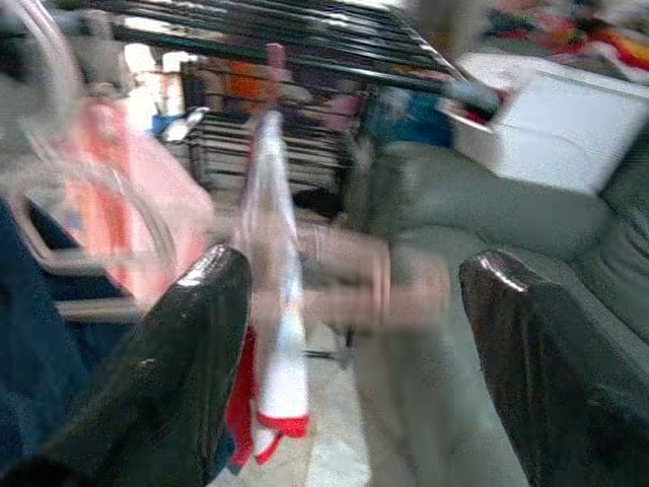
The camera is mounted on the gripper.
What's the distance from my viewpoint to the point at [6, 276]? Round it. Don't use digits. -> Nine inches
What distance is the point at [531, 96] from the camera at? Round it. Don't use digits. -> Thirty-six inches
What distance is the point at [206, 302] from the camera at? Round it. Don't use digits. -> Three inches
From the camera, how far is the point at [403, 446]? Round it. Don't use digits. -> Thirty-five inches
